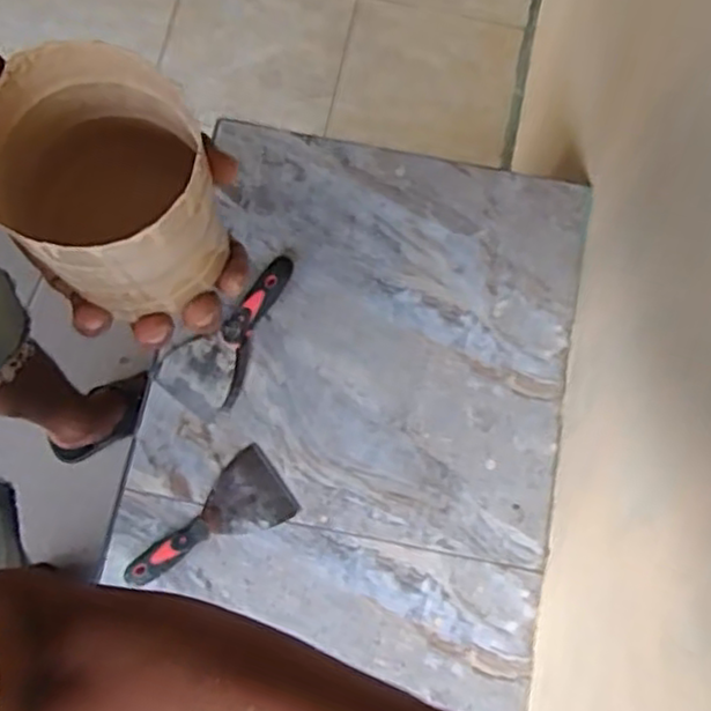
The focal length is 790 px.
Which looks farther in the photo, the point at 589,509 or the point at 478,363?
the point at 478,363

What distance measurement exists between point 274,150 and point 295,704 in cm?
80.1

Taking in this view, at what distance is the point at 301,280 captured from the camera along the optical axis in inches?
37.85

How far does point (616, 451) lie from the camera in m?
0.80

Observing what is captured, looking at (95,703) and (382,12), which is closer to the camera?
(95,703)

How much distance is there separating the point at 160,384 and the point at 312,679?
62.8cm

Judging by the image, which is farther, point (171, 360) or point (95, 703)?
point (171, 360)

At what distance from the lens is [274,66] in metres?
1.67

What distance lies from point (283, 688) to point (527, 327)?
2.330ft

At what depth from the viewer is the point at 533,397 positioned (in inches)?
37.35

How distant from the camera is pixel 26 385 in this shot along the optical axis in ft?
3.56

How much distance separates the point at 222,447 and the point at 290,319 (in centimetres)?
17.3

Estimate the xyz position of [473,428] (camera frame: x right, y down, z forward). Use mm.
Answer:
(138, 86, 936)

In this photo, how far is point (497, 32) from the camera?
1658 mm

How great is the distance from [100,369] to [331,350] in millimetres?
542

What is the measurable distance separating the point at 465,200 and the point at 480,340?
0.596ft

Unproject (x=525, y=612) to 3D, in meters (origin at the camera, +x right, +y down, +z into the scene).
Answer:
(0.191, 0.290, 0.899)

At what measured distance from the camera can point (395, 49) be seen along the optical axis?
166.4 cm

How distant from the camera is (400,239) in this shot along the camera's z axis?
0.98 meters

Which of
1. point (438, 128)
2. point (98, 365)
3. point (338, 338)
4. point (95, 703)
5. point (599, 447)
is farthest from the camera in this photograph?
point (438, 128)

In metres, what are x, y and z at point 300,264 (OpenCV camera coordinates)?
(-0.068, -0.112, 0.966)

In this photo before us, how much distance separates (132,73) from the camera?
317 mm

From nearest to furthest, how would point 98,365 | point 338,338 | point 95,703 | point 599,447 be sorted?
point 95,703
point 599,447
point 338,338
point 98,365
